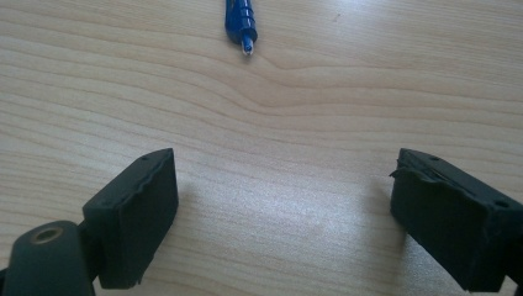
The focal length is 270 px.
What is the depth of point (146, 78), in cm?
13.3
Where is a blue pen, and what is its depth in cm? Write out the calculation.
Location: (241, 24)
Edge pixels: (225, 30), (254, 24)
Apparent size = √((254 − 225)² + (30 − 24)²) = 30 px
True size ≈ 1.6 cm
Distance from the camera = focal length × true size / apparent size = 270 × 1.6 / 30 = 14.4 cm
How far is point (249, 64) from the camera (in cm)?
13.7
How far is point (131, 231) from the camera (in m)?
0.06
